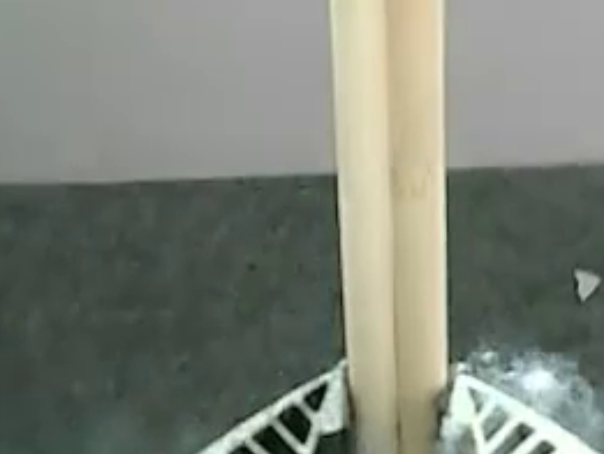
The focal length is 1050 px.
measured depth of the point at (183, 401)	42.8 cm
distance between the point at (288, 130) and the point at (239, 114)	2.5 cm
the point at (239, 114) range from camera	52.5 cm
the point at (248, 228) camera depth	48.4 cm
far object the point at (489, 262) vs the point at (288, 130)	the point at (288, 130)
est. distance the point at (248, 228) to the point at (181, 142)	7.8 cm
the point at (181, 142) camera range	53.8 cm
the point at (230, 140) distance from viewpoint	53.4 cm
